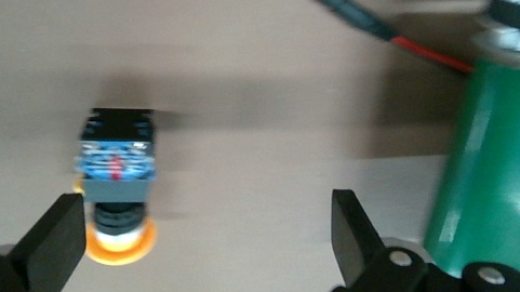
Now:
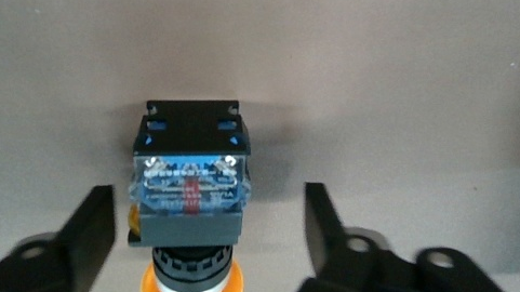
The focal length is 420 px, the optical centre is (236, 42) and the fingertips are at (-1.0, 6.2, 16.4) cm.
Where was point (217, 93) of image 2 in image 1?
[136, 104]
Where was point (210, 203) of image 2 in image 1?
[127, 172]
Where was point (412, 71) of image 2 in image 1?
[263, 93]
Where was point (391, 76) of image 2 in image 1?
[250, 96]
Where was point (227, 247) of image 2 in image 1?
[140, 204]
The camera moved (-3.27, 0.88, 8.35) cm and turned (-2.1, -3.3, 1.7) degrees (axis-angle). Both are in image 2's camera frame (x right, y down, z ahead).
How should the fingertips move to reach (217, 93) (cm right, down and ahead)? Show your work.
In image 1: (136, 104)
Lens distortion: small
With the camera's turn undone = (136, 104) rotated by (2.1, 3.3, -1.7) degrees = (163, 90)
Shift in x = 163 − 217 = -54 px
Pixels from centre = 163 − 236 = -73 px
Depth = (focal length × move right − pixels from centre × move ahead) ÷ shift = (420 × (-3.27) − (-73) × 8.35) ÷ (-54) = (-1373.4 − (-609.55)) ÷ (-54) = -763.85 ÷ (-54) = 14.1 cm
Right of the camera = (x − centre x) × depth ÷ focal length = (217 − 236) × 14.1 ÷ 420 = -0.6 cm
Down from the camera = (y − centre y) × depth ÷ focal length = (93 − 42) × 14.1 ÷ 420 = 1.7 cm
Offset = (right, down, depth) − fingertips = (-0.6, 1.7, 14.1) − (-1.0, 6.2, 16.4) = (0.4, -4.5, -2.3) cm
Is that point where the fingertips would close? no
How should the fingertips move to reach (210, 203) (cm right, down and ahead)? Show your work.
In image 1: (127, 172)
Lens distortion: small
With the camera's turn undone = (127, 172) rotated by (2.1, 3.3, -1.7) degrees = (157, 157)
Shift in x = 157 − 210 = -53 px
Pixels from centre = 157 − 236 = -79 px
Depth = (focal length × move right − pixels from centre × move ahead) ÷ shift = (420 × (-3.27) − (-79) × 8.35) ÷ (-53) = (-1373.4 − (-659.65)) ÷ (-53) = -713.75 ÷ (-53) = 13.5 cm
Right of the camera = (x − centre x) × depth ÷ focal length = (210 − 236) × 13.5 ÷ 420 = -0.8 cm
Down from the camera = (y − centre y) × depth ÷ focal length = (203 − 42) × 13.5 ÷ 420 = 5.2 cm
Offset = (right, down, depth) − fingertips = (-0.8, 5.2, 13.5) − (-1.0, 6.2, 16.4) = (0.2, -1.0, -2.9) cm
Is that point where the fingertips would close? maybe
